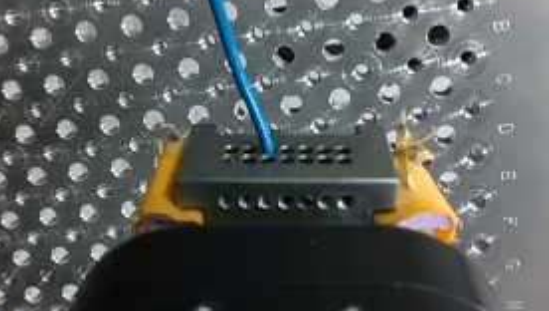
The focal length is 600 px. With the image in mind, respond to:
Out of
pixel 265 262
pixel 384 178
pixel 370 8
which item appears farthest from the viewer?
pixel 370 8

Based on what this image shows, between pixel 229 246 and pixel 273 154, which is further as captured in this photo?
pixel 273 154

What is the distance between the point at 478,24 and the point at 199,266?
19.6 centimetres

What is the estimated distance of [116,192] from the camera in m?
0.274

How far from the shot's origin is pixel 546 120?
253 millimetres

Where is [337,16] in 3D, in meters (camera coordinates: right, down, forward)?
(0.025, -0.055, 0.236)

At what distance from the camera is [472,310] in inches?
2.99

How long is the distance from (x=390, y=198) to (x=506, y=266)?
19.1 centimetres

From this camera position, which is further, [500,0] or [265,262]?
[500,0]

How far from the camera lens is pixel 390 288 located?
7.8 centimetres

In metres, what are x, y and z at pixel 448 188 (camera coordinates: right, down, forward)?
(0.079, 0.015, 0.269)

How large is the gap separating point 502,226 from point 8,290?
235 mm

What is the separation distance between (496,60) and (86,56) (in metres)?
0.172

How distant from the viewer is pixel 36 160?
0.901ft

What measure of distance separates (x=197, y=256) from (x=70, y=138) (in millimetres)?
202

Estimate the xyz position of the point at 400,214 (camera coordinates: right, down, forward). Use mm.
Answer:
(24, 11, 112)

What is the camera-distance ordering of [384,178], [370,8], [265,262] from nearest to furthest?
[265,262] < [384,178] < [370,8]

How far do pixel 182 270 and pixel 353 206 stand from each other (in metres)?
0.042

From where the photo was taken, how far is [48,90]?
26.3 cm

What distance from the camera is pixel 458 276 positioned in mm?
83

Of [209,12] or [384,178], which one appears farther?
[209,12]

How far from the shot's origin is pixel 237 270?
82 millimetres

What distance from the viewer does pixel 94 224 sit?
280 mm
